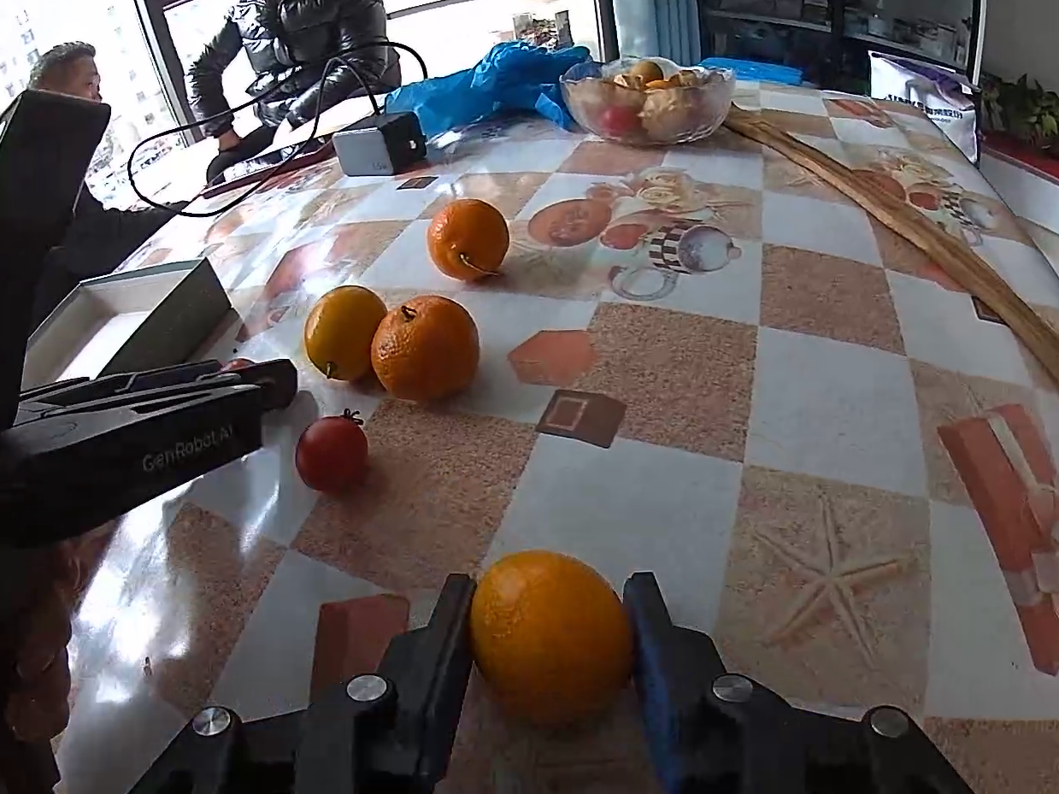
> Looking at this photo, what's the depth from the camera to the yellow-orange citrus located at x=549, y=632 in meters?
0.093 m
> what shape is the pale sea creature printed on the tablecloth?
a five-armed star
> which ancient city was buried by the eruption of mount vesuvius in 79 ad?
pompeii
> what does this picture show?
a close view of a robotic-style gripper grasping an orange fruit on a table with a checkered cover, with other fruit around it.
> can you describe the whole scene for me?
a gripper is holding an orange fruit over a table with a checkered, patterned cover, with more citrus and small red tomatoes nearby. farther back there's a clear bowl of fruit, a blue plastic bag, a small box-shaped device with a cable and a long wooden stick. two people are by the bright windows at the upper left.
